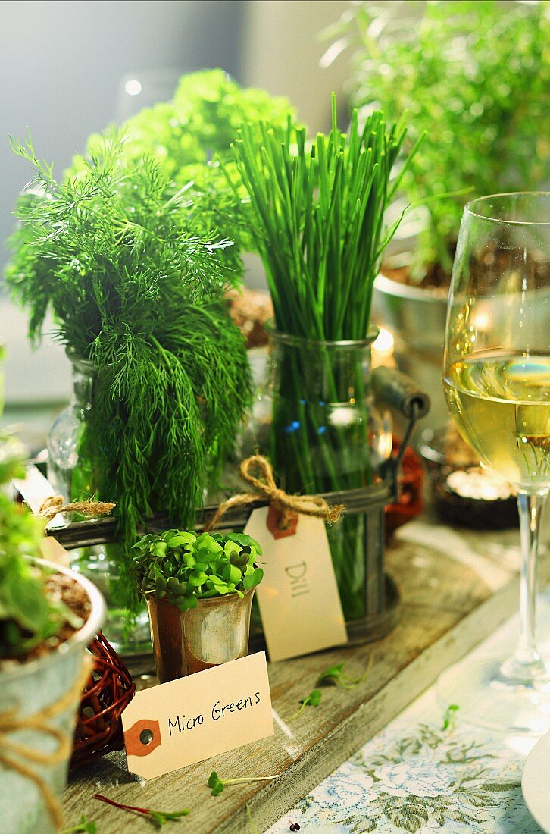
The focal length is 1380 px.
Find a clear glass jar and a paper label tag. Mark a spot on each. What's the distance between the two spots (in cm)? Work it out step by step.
Clear glass jar: pixel (85, 487), depth ≈ 67.3 cm
Paper label tag: pixel (297, 587), depth ≈ 70.2 cm
Gap in the image plane ≈ 11.6 cm
Depth gap = 70.2 - 67.3 = 2.9 cm
Total distance = √(gap in the image plane² + depth gap²) = √(11.6² + 2.9²) = 12.0 cm
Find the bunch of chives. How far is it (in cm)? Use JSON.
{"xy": [324, 301], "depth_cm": 69.6}
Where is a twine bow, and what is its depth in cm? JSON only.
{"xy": [274, 498], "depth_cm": 67.8}
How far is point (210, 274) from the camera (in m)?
0.65
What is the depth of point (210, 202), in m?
0.68
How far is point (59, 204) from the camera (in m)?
0.63
